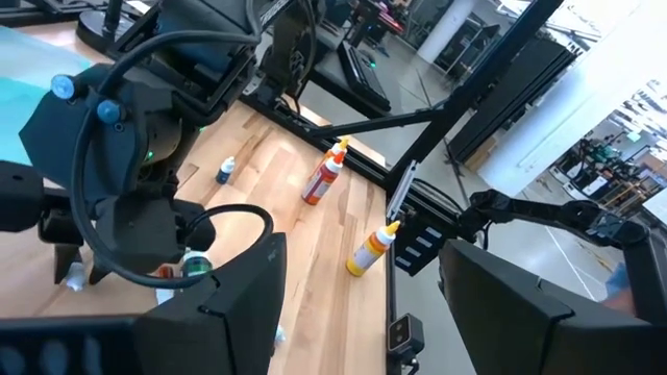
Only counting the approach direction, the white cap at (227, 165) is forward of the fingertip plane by 40 centimeters.
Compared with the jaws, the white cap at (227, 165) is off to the left.
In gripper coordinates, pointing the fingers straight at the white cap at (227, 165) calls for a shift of 18 centimeters to the left and 8 centimeters down.
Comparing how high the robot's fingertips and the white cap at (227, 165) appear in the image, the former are lower.
